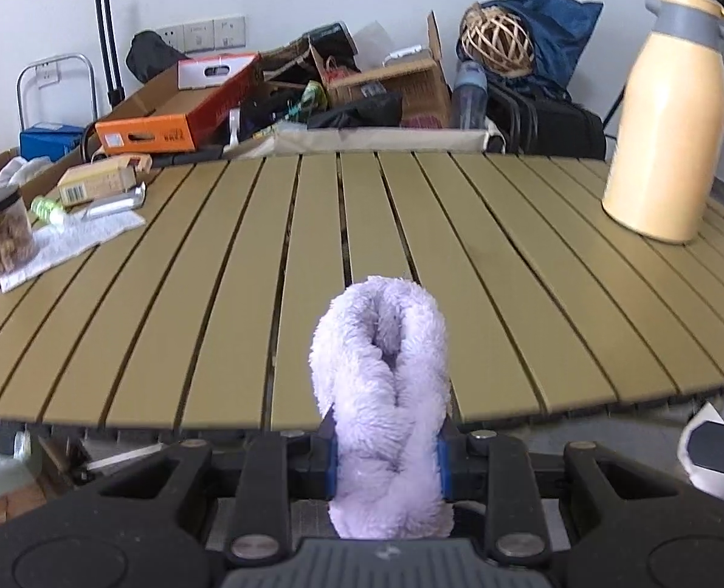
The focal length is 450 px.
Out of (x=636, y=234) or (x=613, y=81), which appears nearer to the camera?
(x=636, y=234)

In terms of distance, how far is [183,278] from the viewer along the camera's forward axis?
41.5 centimetres

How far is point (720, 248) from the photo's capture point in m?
0.460

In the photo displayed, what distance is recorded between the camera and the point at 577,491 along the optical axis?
0.076 m

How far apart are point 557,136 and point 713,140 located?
0.497 m

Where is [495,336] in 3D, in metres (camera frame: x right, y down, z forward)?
(0.102, 0.032, 0.338)

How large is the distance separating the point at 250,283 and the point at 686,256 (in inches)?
19.27

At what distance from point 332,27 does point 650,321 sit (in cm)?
94.2

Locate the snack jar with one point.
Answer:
(1, 234)

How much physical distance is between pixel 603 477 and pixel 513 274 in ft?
1.159

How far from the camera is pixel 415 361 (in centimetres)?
13.8

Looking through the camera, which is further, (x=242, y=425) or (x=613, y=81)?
(x=613, y=81)

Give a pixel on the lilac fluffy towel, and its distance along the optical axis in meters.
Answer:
(381,395), 0.122 meters

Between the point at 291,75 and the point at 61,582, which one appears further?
the point at 291,75

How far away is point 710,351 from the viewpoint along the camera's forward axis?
0.307 m

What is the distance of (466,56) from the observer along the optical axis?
1048 mm

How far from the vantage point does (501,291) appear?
38.7 centimetres

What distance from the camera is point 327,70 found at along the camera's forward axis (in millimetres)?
931

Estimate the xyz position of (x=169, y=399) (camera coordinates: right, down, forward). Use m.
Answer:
(-0.133, 0.072, 0.288)
